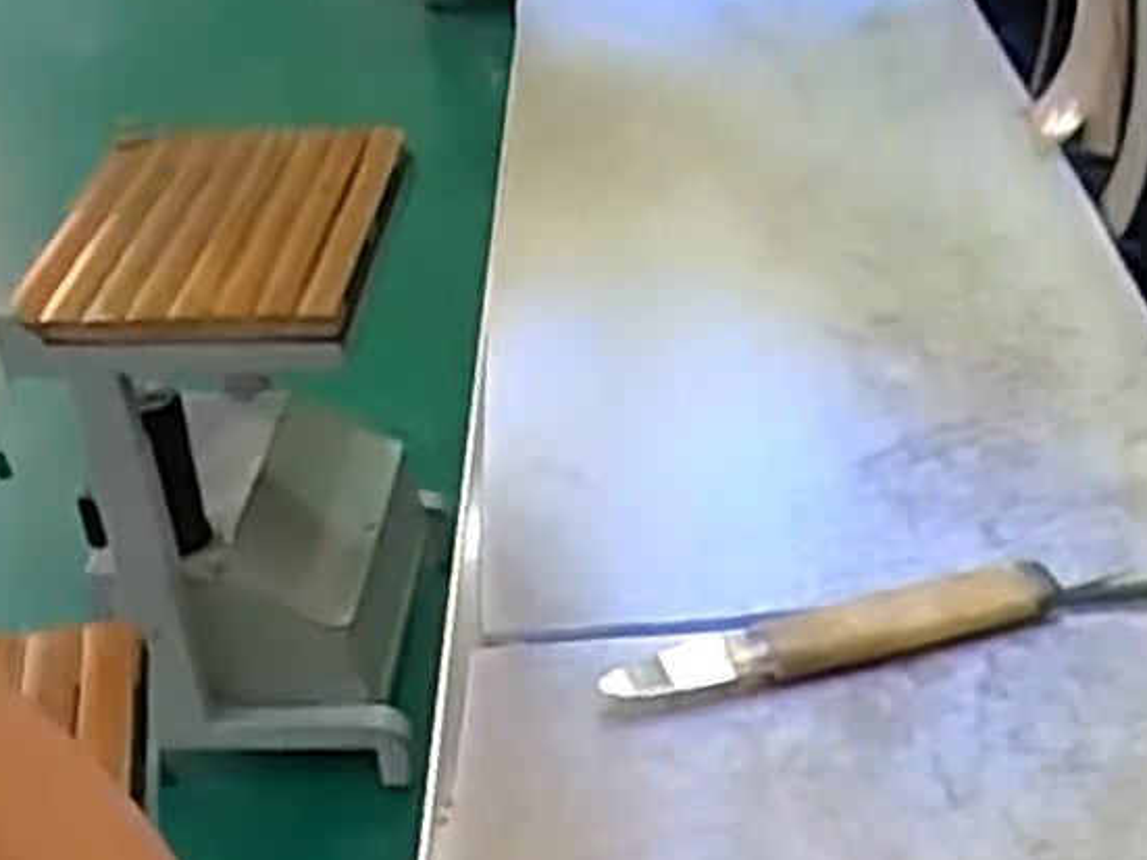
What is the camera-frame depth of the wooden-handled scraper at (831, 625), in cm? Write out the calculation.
Edge pixels: (599, 694), (1058, 581)
Real size across the view ≈ 16.6 cm
Apparent size = √((1058 - 599)² + (694 - 581)²) = 473 px
Focal length ≈ 1660 px
Depth = focal length × real size / apparent size = 1660 × 16.6 / 473 = 58.3 cm
